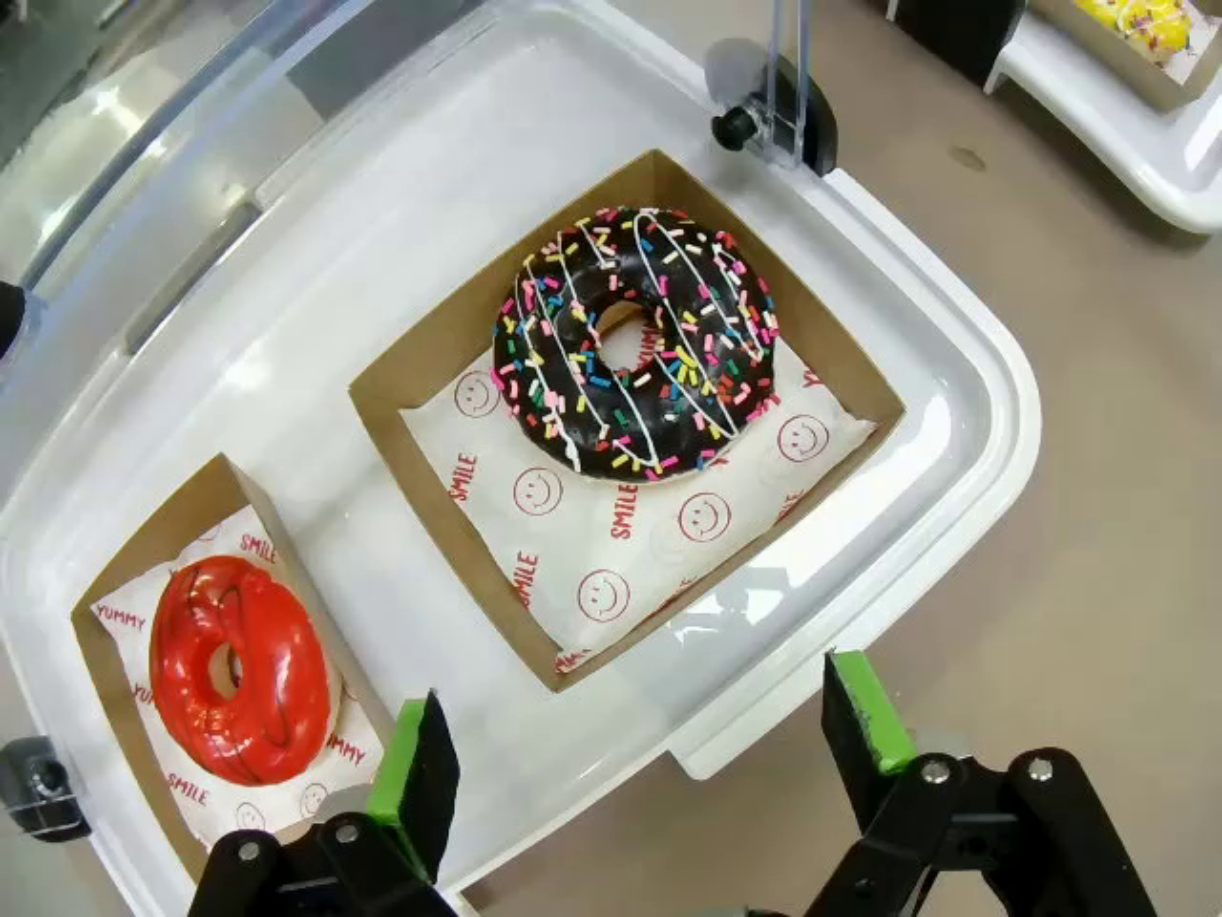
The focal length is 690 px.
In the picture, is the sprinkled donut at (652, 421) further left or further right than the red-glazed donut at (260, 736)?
Right.

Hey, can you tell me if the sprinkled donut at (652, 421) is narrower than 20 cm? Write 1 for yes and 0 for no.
1

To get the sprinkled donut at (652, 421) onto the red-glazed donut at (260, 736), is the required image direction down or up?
Down.

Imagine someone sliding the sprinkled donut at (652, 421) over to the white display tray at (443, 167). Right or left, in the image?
Left.

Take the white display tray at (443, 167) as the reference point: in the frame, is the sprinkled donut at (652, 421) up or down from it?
Down.

